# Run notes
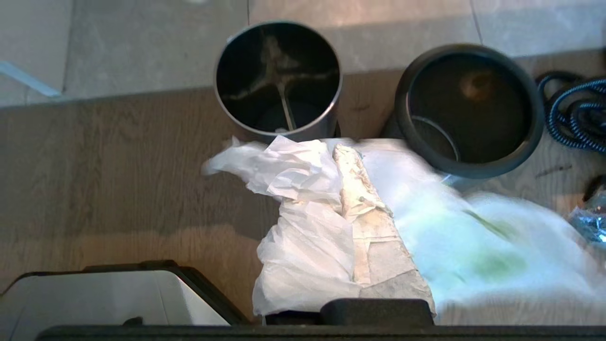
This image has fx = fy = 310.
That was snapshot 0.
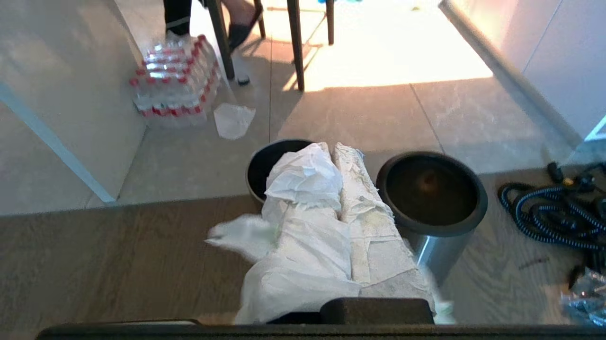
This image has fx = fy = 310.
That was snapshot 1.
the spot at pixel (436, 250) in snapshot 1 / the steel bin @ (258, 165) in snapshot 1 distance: 0.412 meters
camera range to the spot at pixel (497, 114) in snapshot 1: 1.165 meters
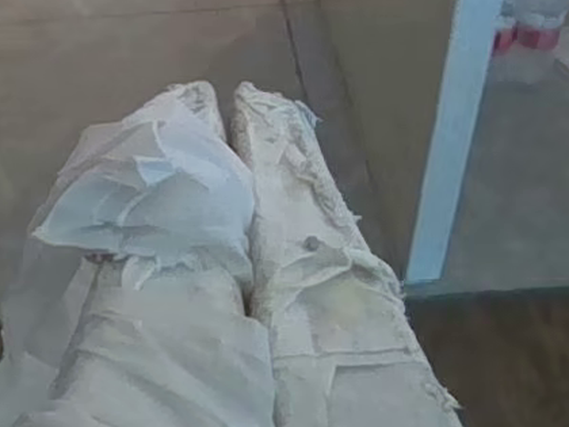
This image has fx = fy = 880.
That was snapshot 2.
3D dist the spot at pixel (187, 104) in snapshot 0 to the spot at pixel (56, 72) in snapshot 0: 0.355 meters
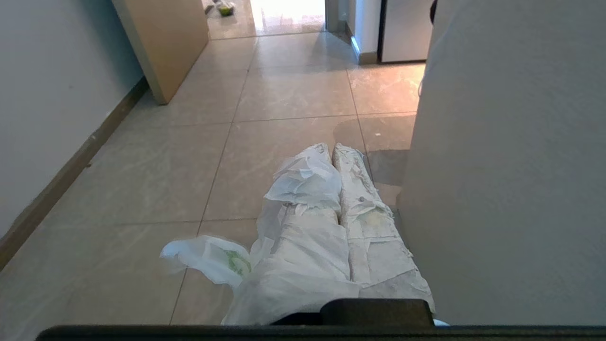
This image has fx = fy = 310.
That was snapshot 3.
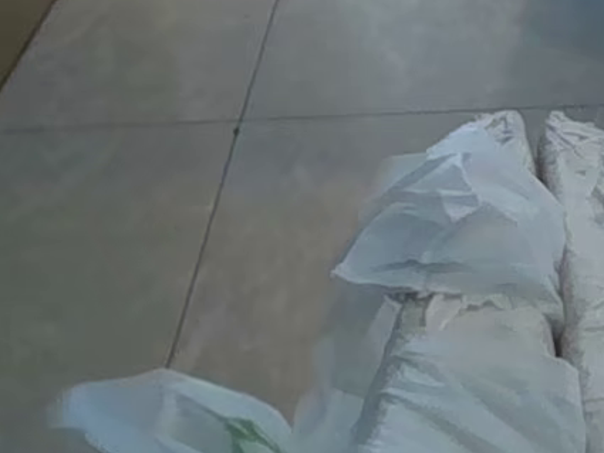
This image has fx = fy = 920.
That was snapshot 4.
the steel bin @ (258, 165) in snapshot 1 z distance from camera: 0.706 meters
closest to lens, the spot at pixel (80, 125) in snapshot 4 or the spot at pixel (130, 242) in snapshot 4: the spot at pixel (130, 242) in snapshot 4
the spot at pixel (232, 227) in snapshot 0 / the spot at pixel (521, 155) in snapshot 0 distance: 0.571 meters
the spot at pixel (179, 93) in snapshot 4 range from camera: 1.419 meters
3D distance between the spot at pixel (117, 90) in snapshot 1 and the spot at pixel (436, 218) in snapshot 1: 1.086 meters
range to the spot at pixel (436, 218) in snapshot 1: 0.625 meters
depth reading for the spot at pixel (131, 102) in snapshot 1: 1.144 meters
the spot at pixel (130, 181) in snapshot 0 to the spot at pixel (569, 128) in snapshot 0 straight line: 1.059 meters
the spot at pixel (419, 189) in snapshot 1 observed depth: 0.655 meters
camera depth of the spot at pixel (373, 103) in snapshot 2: 1.128 meters
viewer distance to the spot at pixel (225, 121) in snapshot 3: 1.507 meters
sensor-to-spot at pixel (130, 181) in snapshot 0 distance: 0.749 meters
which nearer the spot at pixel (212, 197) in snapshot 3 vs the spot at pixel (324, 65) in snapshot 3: the spot at pixel (212, 197) in snapshot 3
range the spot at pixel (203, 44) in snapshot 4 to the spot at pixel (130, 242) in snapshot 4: 0.439 meters
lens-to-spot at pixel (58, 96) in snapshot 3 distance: 1.210 meters
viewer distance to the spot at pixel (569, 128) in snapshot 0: 0.714 meters
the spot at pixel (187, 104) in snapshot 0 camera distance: 0.789 meters
